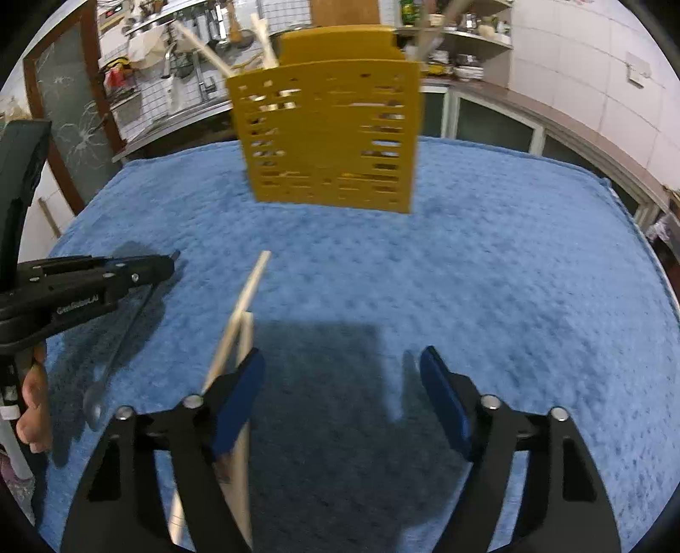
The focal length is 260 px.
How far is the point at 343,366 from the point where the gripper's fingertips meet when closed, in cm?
1.3

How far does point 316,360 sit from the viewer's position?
14.0cm

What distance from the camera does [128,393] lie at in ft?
0.406

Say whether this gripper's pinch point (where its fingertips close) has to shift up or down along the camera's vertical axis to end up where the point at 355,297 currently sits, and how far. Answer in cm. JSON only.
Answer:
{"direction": "up", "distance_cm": 2.5}

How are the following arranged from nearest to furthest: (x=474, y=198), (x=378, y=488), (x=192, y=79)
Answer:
(x=378, y=488) → (x=474, y=198) → (x=192, y=79)

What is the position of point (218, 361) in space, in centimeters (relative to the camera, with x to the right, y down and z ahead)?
(-7.2, 4.8, 13.8)

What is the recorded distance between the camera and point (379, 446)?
4.24 inches

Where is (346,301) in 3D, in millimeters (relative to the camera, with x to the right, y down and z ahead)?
(4, 14, 164)

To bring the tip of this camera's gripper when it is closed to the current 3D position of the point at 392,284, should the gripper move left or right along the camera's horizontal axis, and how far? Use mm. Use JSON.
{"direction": "right", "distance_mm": 33}

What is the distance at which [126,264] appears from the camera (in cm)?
12.6

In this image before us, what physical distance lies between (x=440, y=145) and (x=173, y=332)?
0.385m

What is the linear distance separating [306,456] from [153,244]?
0.804ft

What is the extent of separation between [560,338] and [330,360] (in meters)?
0.158

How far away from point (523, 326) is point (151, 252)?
12.80 inches

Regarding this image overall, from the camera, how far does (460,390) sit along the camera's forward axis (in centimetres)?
7.9

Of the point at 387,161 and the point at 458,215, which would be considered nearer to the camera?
the point at 387,161

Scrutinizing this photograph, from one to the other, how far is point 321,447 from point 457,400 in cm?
7.3

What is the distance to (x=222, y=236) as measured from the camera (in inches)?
8.50

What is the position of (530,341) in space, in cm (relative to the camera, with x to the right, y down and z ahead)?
(12.2, 4.0, 13.3)

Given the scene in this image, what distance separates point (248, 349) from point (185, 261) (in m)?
0.113

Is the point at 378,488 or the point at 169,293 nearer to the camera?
the point at 378,488

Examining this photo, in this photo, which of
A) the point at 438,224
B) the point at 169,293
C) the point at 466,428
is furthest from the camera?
the point at 438,224

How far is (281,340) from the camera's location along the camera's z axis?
0.150 m

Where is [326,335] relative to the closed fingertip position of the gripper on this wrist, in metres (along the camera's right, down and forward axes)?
(-0.009, -0.004, 0.021)

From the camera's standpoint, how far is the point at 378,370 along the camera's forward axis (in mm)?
134

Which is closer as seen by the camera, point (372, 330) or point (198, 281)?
point (372, 330)

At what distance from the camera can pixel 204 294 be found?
175 millimetres
